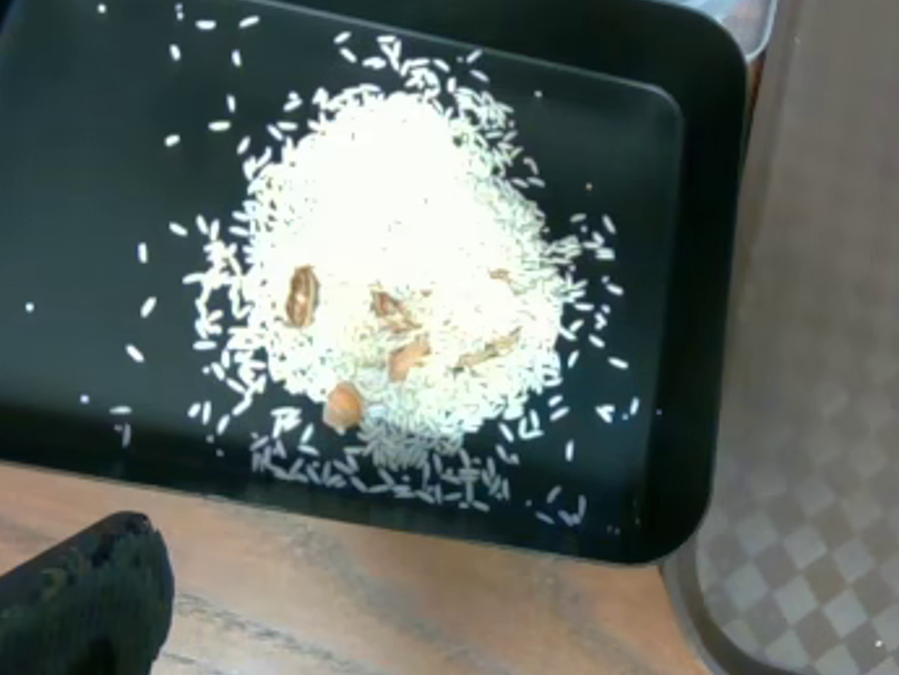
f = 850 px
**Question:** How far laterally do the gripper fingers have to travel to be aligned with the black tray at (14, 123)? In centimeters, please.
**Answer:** left 18.1 centimeters

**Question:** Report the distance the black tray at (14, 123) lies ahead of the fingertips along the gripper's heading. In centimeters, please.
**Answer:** 20.7 centimeters

